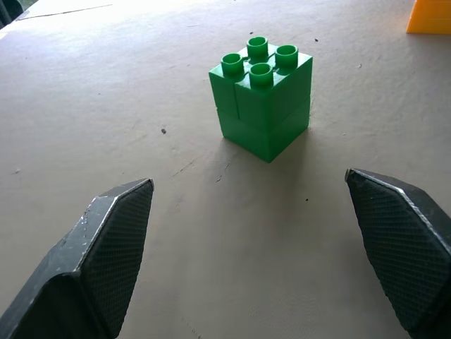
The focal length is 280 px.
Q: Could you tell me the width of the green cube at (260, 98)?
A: 4.7 centimetres
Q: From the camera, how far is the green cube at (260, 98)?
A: 11.3 centimetres
